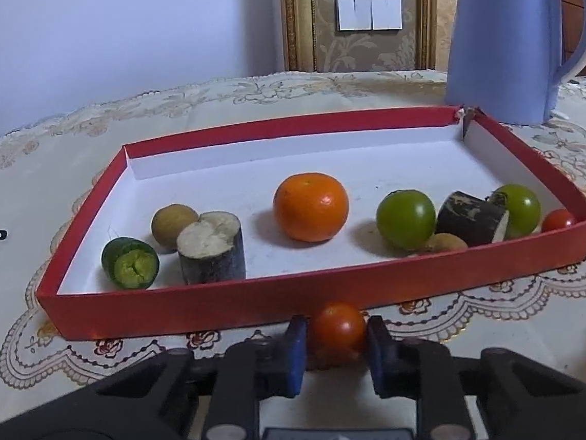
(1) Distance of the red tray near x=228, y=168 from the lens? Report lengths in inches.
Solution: 11.9 inches
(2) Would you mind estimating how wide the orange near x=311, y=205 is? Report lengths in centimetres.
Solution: 4.3 centimetres
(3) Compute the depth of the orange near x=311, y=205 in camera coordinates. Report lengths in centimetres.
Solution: 20.8 centimetres
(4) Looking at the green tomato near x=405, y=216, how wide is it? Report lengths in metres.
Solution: 0.033 metres
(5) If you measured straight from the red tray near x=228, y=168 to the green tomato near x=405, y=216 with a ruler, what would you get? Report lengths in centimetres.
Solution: 16.6 centimetres
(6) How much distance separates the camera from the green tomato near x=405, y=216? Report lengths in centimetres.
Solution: 20.4 centimetres
